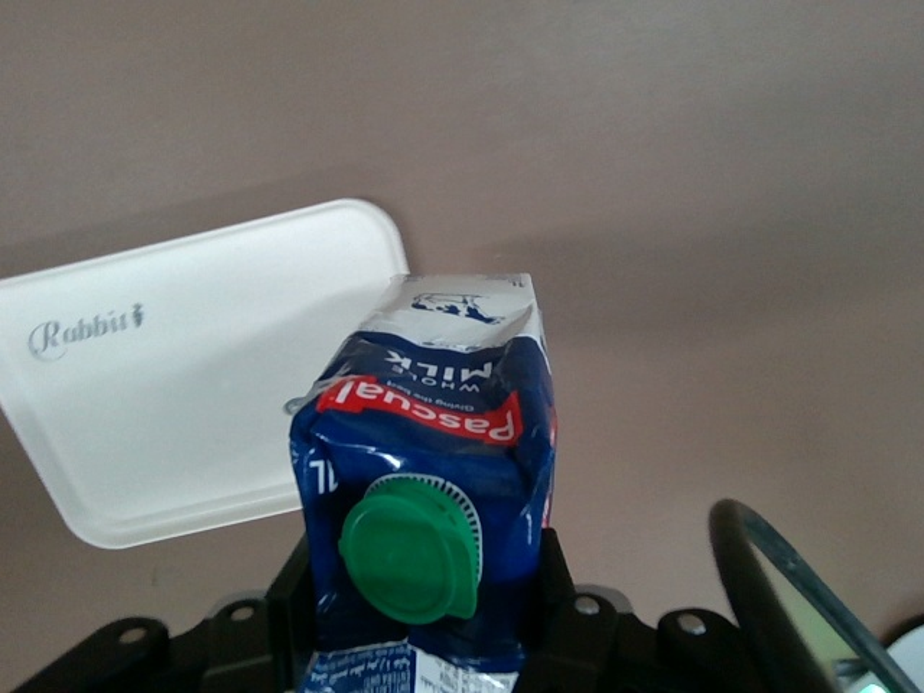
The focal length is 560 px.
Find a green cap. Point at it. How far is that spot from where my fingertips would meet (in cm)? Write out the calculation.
Where the fingertips would meet: at (428, 552), depth ~ 16.4 cm
Green cap: at (409, 545), depth ~ 11.9 cm
Ahead = object depth - fingertip depth = 11.9 - 16.4 = -4.5 cm
Right of the fingertips ~ -0.1 cm
Down from the fingertips ~ -1.8 cm
Straight-line distance = sqrt(ahead**2 + right**2 + down**2) = sqrt((-4.5)**2 + (-0.1)**2 + (-1.8)**2) = 4.8 cm
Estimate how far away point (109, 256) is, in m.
0.377
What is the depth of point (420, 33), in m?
0.347
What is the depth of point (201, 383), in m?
0.408
